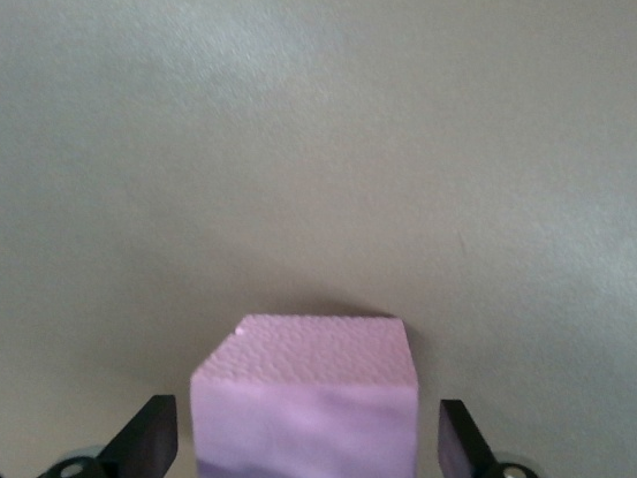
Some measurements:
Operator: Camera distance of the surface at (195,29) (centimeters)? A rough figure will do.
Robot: 16
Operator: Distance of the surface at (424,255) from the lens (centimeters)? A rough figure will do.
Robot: 16
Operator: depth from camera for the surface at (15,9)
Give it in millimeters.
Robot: 167
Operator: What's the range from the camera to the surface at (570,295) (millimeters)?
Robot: 159
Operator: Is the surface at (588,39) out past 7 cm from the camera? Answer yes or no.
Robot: yes
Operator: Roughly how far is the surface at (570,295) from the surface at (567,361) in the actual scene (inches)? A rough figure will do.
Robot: 1
